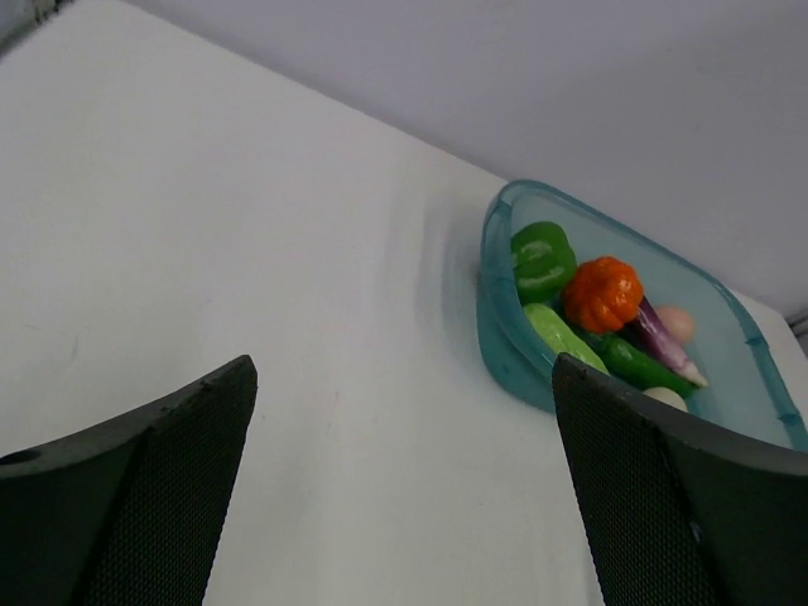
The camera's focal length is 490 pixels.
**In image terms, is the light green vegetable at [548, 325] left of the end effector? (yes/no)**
no

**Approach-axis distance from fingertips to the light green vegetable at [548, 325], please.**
That'd be 17.6 centimeters.

